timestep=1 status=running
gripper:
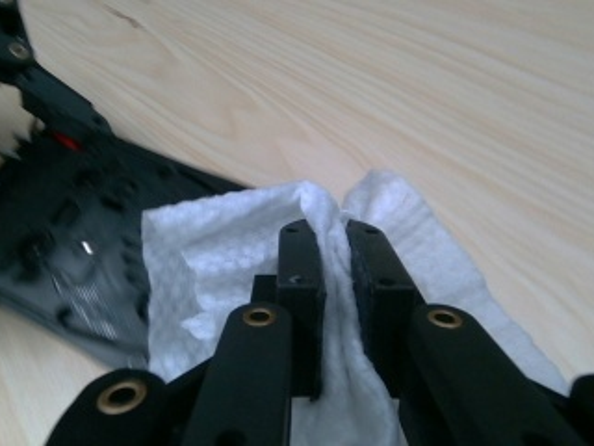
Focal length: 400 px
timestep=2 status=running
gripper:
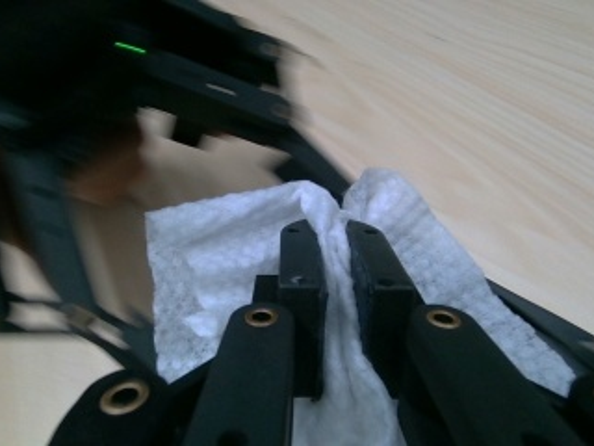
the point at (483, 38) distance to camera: 0.270 m
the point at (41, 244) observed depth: 0.101 m
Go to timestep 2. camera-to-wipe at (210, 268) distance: 0.085 m
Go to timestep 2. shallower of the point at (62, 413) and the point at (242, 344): the point at (242, 344)
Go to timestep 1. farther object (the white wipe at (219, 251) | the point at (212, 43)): the point at (212, 43)
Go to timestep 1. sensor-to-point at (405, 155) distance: 0.179 m
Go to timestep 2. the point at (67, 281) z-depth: 0.100 m
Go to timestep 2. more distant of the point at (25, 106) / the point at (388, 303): the point at (25, 106)
